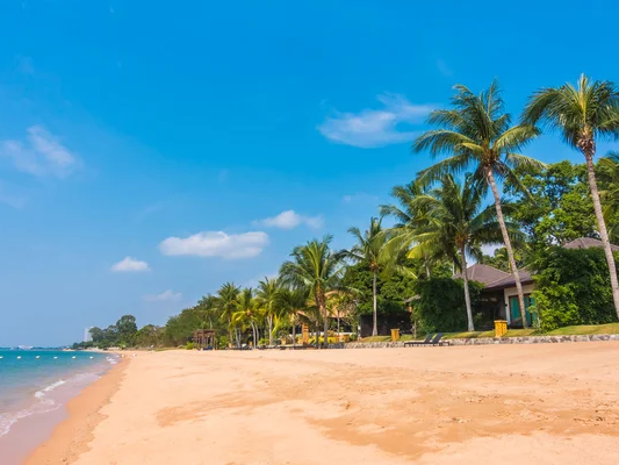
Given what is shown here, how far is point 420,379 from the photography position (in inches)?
340

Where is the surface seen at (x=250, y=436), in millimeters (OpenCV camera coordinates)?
(-766, 2644, 5727)

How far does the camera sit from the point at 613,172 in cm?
2279

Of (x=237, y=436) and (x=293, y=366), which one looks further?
(x=293, y=366)

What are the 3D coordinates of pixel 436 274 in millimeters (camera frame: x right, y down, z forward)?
(9978, 3348, 34493)

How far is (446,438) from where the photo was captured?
4515mm

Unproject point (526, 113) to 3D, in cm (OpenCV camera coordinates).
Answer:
(858, -469, 1722)

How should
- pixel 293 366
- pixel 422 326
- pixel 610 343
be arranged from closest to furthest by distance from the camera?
1. pixel 610 343
2. pixel 293 366
3. pixel 422 326

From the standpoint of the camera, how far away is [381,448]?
14.9 ft

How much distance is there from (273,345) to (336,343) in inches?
470

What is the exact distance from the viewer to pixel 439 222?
21345 millimetres

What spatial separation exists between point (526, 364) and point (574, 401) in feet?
14.8

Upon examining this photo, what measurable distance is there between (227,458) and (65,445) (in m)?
3.98

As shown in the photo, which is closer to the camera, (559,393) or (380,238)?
(559,393)

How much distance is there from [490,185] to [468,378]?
1274 cm

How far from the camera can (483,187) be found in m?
21.0

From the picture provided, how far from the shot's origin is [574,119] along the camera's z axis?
1597cm

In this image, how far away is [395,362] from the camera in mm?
13098

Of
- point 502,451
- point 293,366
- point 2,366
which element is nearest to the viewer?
point 502,451

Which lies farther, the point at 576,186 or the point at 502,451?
the point at 576,186

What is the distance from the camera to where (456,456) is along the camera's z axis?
3.96 metres

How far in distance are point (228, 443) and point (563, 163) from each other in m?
30.7

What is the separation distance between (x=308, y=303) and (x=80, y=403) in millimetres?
20684
